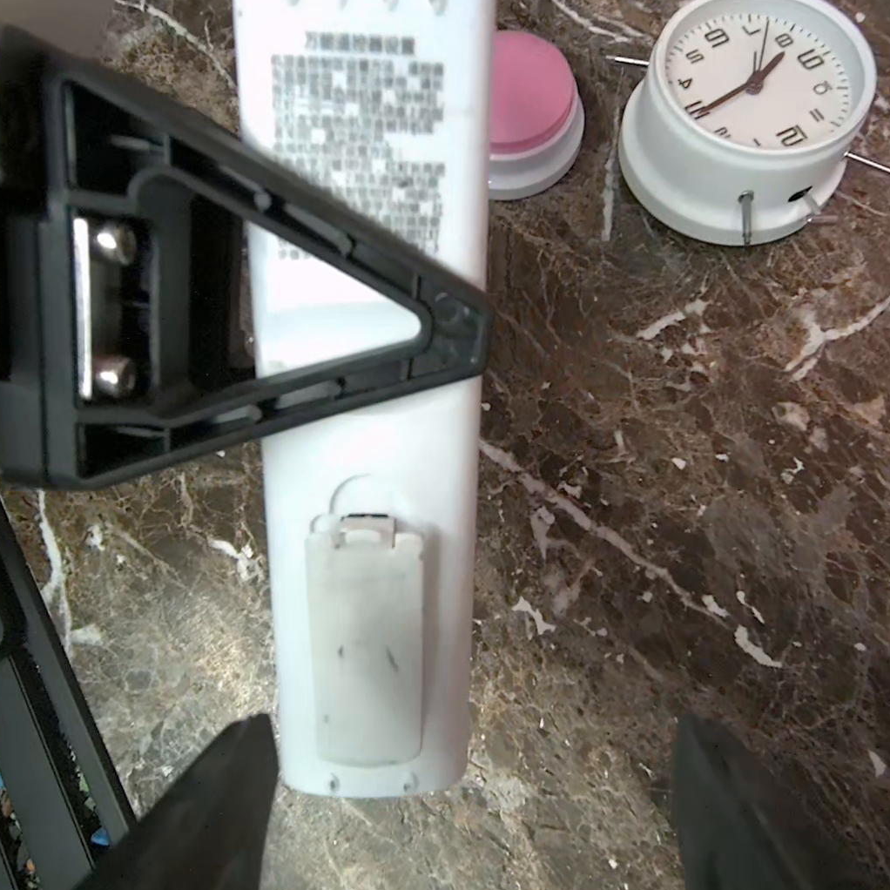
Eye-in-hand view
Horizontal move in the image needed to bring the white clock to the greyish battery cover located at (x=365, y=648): left.
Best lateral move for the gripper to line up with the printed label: left.
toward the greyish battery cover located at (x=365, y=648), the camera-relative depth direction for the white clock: closer
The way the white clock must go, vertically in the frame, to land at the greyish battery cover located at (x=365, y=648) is down.
